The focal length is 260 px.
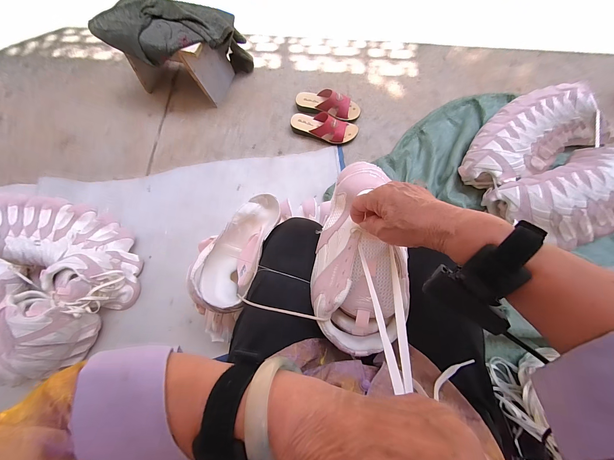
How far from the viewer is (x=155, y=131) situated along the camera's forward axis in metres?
0.972

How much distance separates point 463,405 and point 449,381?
0.027 m

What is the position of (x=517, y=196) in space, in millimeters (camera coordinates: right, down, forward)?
(569, -91, 715)

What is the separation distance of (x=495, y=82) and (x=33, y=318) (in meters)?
1.567

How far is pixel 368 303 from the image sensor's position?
0.328 meters

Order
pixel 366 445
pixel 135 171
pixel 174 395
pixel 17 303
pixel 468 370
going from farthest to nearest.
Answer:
pixel 135 171
pixel 17 303
pixel 468 370
pixel 174 395
pixel 366 445

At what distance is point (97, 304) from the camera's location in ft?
2.292

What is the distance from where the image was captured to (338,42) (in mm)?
1077

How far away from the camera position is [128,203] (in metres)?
0.866

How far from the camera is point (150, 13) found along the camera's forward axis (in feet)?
2.601

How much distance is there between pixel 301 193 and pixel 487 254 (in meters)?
0.711

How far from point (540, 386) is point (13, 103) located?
66.57 inches

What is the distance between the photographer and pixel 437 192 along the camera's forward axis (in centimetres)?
84.6

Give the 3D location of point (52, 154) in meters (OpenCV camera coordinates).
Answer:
(-0.907, -0.269, 0.940)

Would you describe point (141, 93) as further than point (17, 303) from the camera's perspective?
Yes

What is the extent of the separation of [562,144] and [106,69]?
65.90 inches

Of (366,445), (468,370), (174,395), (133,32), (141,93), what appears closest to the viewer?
(366,445)

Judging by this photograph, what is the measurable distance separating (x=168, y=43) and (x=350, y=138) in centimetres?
61.6

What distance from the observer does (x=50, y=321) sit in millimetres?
606

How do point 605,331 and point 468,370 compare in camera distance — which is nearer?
point 605,331

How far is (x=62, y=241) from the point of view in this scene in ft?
2.385

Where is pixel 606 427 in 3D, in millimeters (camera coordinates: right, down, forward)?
(178, 118, 157)

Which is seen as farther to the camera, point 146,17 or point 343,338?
point 146,17
